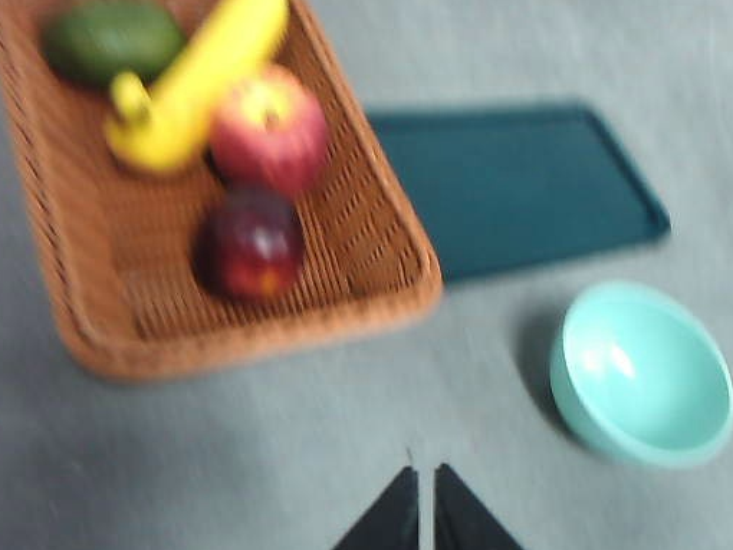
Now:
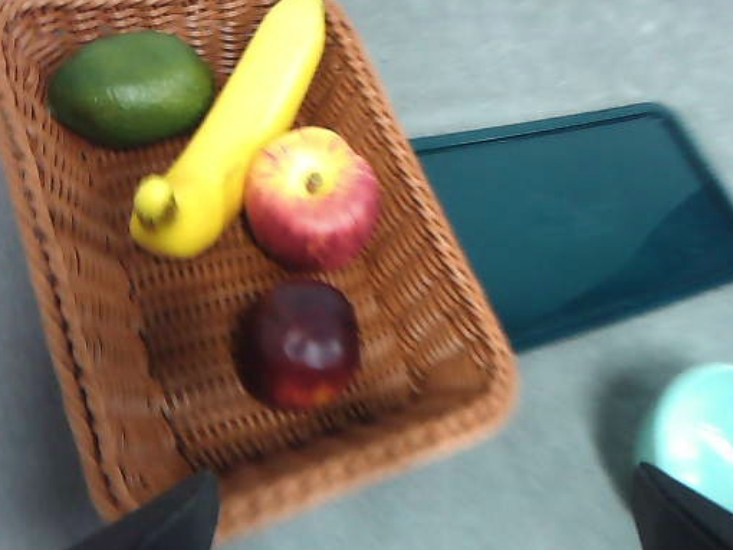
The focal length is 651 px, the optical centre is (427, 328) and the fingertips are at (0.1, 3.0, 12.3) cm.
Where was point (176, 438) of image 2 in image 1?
[134, 318]
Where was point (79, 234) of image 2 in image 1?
[61, 148]
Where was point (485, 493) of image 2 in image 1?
[415, 390]
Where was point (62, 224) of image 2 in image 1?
[46, 135]
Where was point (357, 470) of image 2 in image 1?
[294, 331]
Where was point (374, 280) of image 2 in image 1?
[321, 209]
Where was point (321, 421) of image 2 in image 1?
[265, 310]
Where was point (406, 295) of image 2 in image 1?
[347, 216]
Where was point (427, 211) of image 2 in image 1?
[369, 147]
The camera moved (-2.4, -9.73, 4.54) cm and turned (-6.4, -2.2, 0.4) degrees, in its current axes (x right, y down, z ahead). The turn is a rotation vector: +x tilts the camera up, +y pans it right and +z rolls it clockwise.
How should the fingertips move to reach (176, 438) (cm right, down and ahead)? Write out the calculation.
In image 1: (134, 318)
Lens distortion: small
Without the rotation = (134, 318) rotated by (6.4, 2.2, -0.4) degrees = (161, 248)
Parallax in y = 248 − 438 = -190 px
Pixels from centre = 248 − 328 = -80 px
Depth = (focal length × move down − pixels from centre × move ahead) / parallax = (651 × (-9.73) − (-80) × 4.54) / (-190) = (-6334.23 − (-363.2)) / (-190) = -5971.03 / (-190) = 31.4 cm
Right of the camera = (x − centre x) × depth / focal length = (176 − 427) × 31.4 / 651 = -12.1 cm
Down from the camera = (y − centre y) × depth / focal length = (438 − 328) × 31.4 / 651 = 5.3 cm
Offset = (right, down, depth) − fingertips = (-12.1, 5.3, 31.4) − (0.1, 3.0, 12.3) = (-12.2, 2.3, 19.1) cm
Between the fingers? no
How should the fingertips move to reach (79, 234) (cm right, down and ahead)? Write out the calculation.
In image 1: (61, 148)
Lens distortion: small
Without the rotation = (61, 148) rotated by (6.4, 2.2, -0.4) degrees = (79, 74)
Parallax in y = 74 − 234 = -160 px
Pixels from centre = 74 − 328 = -254 px
Depth = (focal length × move down − pixels from centre × move ahead) / parallax = (651 × (-9.73) − (-254) × 4.54) / (-160) = (-6334.23 − (-1153.16)) / (-160) = -5181.07 / (-160) = 32.4 cm
Right of the camera = (x − centre x) × depth / focal length = (79 − 427) × 32.4 / 651 = -17.3 cm
Down from the camera = (y − centre y) × depth / focal length = (234 − 328) × 32.4 / 651 = -4.7 cm
Offset = (right, down, depth) − fingertips = (-17.3, -4.7, 32.4) − (0.1, 3.0, 12.3) = (-17.4, -7.7, 20.1) cm
Between the fingers? no
